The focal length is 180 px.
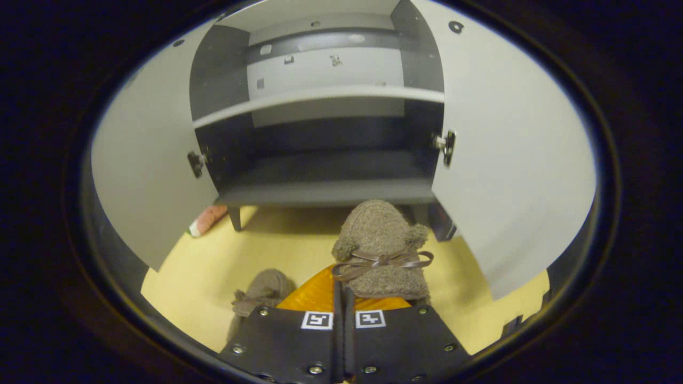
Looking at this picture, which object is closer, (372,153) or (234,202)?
(234,202)

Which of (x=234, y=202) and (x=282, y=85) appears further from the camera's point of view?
(x=282, y=85)

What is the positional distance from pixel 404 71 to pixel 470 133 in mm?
387

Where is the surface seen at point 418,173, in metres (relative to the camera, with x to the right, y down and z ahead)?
(0.182, -0.062, 0.383)

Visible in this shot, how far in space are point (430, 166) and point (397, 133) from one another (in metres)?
0.25

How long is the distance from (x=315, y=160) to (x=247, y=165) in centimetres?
22.1

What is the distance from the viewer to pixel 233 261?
0.32 metres

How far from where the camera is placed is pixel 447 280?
25.9cm

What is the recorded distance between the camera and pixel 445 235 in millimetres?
335

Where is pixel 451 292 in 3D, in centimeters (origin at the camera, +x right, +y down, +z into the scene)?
(21.0, 21.0, 23.4)

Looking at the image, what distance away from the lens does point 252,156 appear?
0.50 meters

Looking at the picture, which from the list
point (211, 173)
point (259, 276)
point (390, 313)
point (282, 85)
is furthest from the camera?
point (282, 85)

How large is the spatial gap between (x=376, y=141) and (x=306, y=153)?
240 millimetres

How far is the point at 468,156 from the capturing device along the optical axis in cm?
18.2

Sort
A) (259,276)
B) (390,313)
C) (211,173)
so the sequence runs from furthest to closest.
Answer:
1. (211,173)
2. (259,276)
3. (390,313)

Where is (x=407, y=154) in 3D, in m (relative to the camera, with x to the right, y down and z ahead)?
(0.206, -0.150, 0.499)

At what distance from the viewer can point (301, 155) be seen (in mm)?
522

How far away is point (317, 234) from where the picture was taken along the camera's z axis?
0.40 metres

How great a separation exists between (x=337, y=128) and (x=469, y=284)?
609mm

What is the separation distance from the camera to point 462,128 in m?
0.18

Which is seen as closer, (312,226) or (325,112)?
(312,226)

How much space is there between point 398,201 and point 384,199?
0.094 ft

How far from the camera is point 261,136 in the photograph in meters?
0.52
